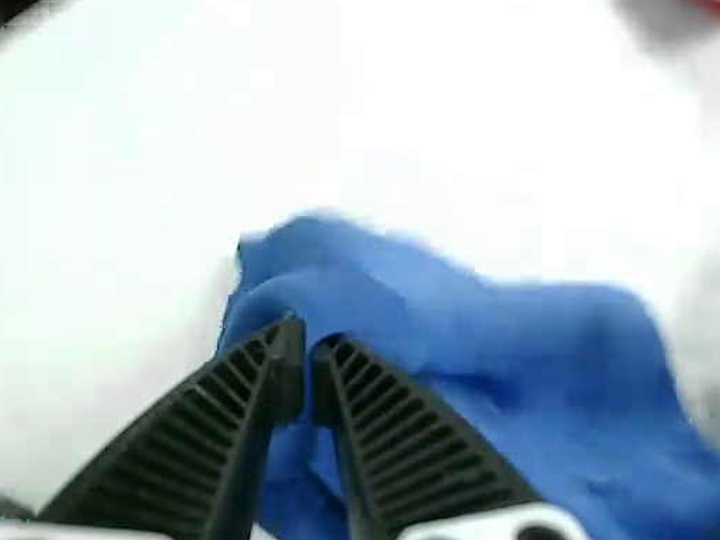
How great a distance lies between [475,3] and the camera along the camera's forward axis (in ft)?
1.105

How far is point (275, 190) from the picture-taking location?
0.341 m

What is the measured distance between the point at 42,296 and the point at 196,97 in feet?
0.472

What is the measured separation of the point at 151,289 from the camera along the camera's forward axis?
1.130 ft

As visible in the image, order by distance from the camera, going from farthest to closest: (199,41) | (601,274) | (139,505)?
1. (199,41)
2. (601,274)
3. (139,505)

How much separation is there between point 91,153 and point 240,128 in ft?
0.307

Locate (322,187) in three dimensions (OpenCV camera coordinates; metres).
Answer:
(-0.020, -0.044, 0.336)

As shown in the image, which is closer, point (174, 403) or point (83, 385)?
point (174, 403)

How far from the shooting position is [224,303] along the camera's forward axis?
0.334 meters

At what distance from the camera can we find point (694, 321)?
0.953 feet

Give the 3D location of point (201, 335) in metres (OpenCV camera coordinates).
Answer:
(-0.084, 0.035, 0.333)

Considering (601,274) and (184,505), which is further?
(601,274)

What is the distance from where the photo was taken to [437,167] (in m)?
0.326

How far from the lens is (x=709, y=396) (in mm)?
284

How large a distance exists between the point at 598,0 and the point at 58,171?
0.316 meters

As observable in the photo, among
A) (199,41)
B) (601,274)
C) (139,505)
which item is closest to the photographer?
(139,505)

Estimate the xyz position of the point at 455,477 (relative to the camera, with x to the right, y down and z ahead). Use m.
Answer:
(0.013, 0.029, 0.089)

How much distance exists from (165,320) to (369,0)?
209 millimetres

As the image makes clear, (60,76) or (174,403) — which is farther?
(60,76)

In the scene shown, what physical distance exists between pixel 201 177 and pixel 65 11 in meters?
0.154

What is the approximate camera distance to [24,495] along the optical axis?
1.093 feet

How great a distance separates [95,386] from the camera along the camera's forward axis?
13.34 inches

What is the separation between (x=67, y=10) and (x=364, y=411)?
15.35 inches
